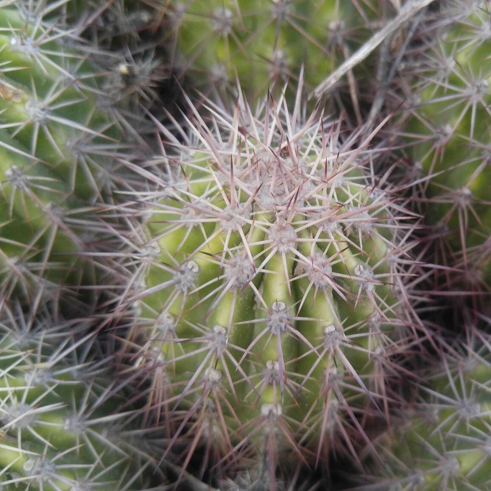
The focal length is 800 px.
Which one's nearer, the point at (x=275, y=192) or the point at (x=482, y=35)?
The point at (x=275, y=192).

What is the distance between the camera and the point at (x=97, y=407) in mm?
203 mm.

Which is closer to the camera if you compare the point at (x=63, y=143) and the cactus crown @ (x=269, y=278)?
The cactus crown @ (x=269, y=278).

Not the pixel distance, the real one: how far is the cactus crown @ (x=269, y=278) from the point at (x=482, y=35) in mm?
87 mm.

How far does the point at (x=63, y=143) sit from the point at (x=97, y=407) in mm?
67 mm.

